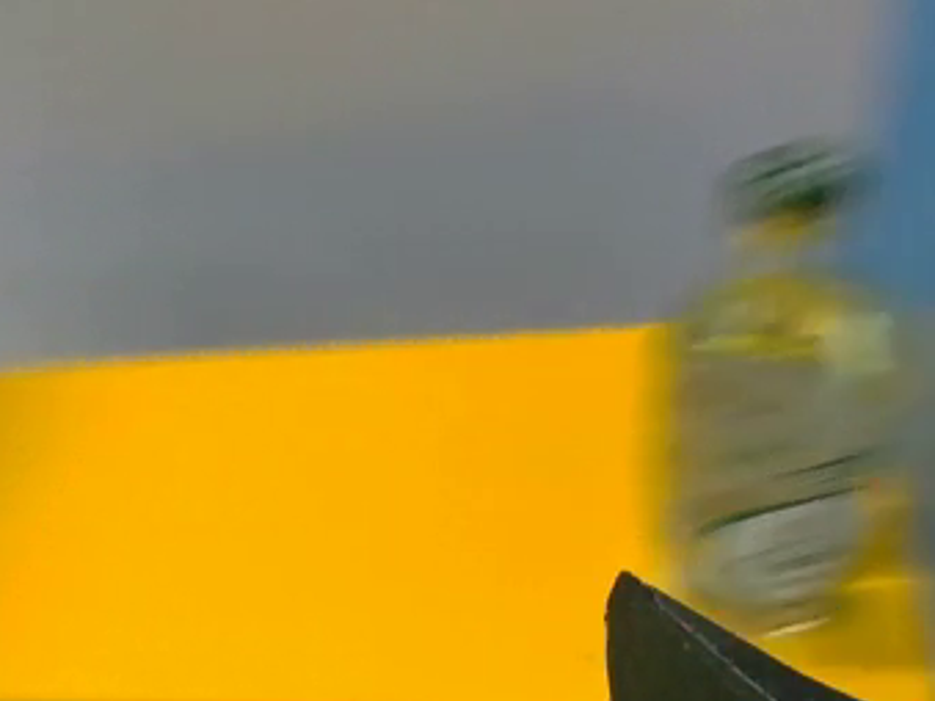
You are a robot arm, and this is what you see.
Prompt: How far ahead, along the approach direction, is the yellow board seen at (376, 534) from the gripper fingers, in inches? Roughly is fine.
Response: 7 in.

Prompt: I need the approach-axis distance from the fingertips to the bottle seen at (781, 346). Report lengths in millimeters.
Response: 132 mm.

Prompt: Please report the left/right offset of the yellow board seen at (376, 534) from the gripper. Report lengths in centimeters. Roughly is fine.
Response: Right 2 cm.

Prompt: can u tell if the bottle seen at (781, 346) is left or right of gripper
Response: Right.

